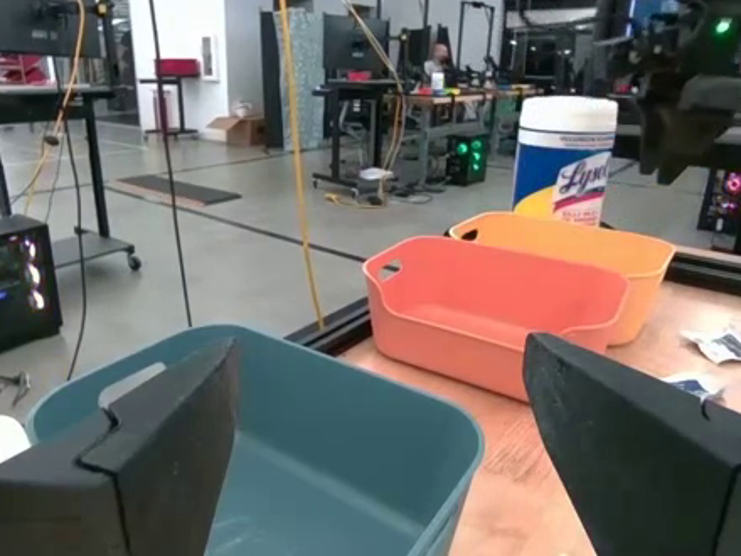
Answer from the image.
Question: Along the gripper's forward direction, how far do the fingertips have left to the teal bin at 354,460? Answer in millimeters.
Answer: about 164 mm

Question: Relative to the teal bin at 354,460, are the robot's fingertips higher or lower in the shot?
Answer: higher

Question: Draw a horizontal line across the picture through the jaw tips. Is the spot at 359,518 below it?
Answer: yes

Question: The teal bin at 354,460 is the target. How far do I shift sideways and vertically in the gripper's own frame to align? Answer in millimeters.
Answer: right 5 mm, down 166 mm

